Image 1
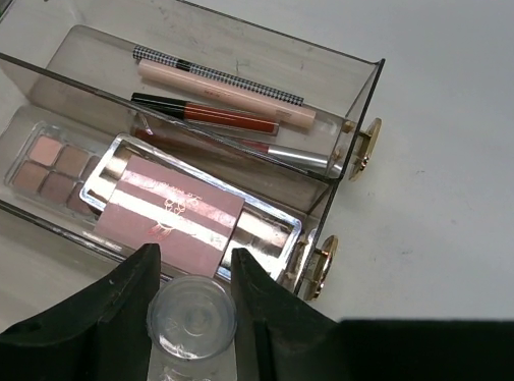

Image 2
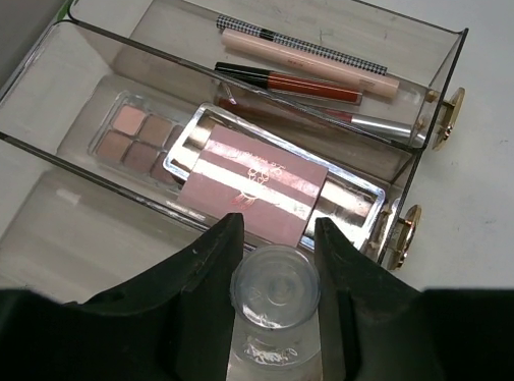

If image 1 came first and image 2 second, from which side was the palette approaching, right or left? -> left
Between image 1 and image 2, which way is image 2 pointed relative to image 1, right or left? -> left
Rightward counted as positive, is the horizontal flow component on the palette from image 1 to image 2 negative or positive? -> positive
